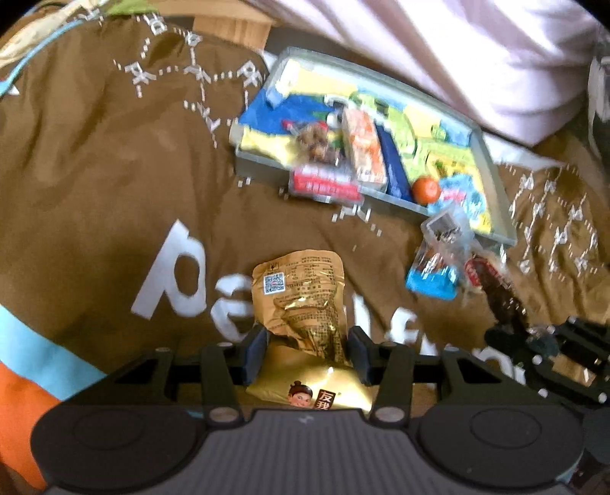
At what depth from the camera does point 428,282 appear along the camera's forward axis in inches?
10.22

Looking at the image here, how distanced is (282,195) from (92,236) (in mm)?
180

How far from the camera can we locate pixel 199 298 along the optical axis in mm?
168

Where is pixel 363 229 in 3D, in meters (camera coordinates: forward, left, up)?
(0.275, -0.055, 0.035)

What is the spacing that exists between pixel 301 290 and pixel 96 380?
12.4cm

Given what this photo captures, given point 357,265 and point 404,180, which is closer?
point 357,265

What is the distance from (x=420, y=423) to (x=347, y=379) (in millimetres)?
76

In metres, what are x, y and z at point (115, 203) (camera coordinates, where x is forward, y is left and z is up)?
(0.141, 0.117, 0.037)

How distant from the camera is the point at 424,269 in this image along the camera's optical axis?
259mm

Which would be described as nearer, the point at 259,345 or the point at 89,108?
the point at 259,345

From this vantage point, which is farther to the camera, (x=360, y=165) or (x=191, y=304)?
(x=360, y=165)

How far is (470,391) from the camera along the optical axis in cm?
6.2

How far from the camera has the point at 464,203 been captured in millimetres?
301

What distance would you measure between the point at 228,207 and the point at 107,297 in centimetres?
13.6

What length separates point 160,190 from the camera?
0.164 meters

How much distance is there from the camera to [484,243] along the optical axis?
0.917 ft

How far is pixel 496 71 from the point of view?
0.346 metres
